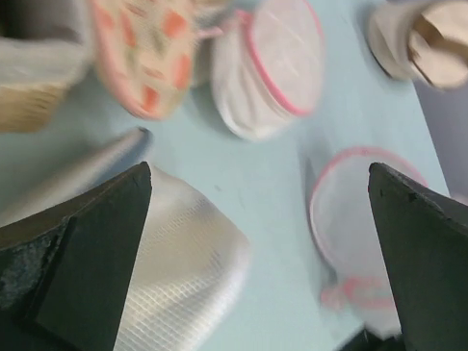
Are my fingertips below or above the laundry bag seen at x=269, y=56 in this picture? Below.
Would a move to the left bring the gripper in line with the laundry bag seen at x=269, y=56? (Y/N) N.
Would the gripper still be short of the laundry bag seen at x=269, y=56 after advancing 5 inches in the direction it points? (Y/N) Y.
